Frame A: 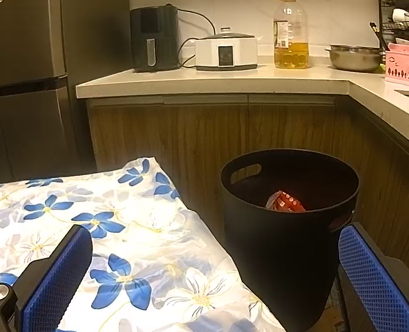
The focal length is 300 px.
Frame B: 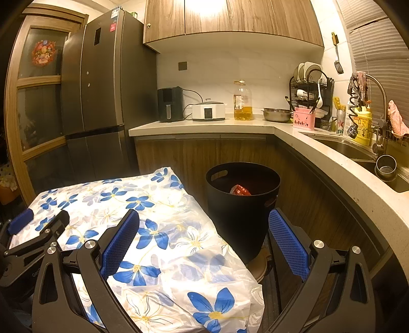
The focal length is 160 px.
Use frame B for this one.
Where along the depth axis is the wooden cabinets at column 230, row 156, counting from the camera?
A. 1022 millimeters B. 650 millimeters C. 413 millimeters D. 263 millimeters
A.

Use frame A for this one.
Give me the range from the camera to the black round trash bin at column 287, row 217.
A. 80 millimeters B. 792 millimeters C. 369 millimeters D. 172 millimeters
C.

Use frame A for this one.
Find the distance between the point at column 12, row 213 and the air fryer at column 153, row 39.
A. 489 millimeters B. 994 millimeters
B.

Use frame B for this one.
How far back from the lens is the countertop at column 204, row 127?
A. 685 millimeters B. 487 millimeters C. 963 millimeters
C.

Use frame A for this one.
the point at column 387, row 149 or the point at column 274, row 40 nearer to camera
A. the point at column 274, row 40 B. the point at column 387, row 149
B.

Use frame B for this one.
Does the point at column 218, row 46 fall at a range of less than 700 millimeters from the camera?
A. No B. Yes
A.

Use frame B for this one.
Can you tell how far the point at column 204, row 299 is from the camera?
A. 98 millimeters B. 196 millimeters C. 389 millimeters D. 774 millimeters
B.

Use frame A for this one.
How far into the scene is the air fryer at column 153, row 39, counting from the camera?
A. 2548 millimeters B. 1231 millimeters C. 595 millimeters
B.

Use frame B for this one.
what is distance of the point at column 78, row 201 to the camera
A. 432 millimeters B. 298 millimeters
A.

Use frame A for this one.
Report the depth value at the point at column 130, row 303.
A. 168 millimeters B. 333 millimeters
B.

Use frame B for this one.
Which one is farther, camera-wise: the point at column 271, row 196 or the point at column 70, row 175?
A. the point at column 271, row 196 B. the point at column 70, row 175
B.

